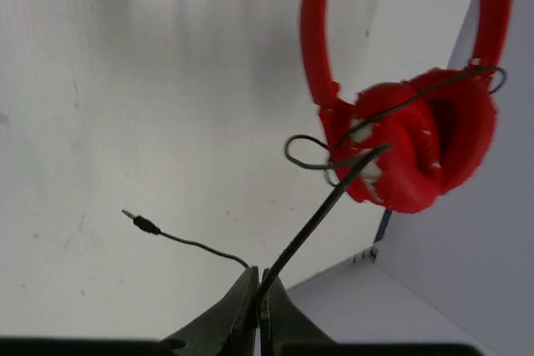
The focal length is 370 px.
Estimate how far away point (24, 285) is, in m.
0.32
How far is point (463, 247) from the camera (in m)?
0.64
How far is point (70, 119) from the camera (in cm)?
27.7
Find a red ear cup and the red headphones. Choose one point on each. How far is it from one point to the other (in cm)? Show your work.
Red ear cup: at (461, 107), depth ~ 24.8 cm
Red headphones: at (441, 131), depth ~ 26.1 cm
Gap in the image plane ~ 1.5 cm
Depth gap = 26.1 - 24.8 = 1.3 cm
Distance = sqrt(gap in the image plane**2 + depth gap**2) = sqrt(1.5**2 + 1.3**2) = 2.0 cm
